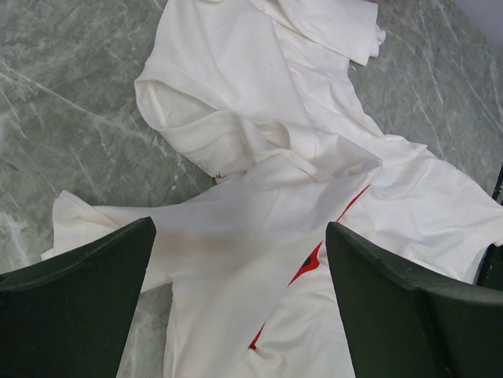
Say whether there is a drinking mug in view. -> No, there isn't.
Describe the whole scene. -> A crumpled piece of white fabric, possibly a garment, is spread across a grey surface with pale veins. Some red shows along a fold near the bottom. Two dark gripper fingers reach in from the lower left and lower right.
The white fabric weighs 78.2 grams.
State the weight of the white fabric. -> The white fabric weighs 78.2 grams.
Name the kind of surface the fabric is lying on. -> A grey, marble-patterned surface.
I want to know the distance between the gripper fingertips and the point located at (260, 118). -> From the fingertips, the distance to the point located at (260, 118) comes to 18.7 centimetres.
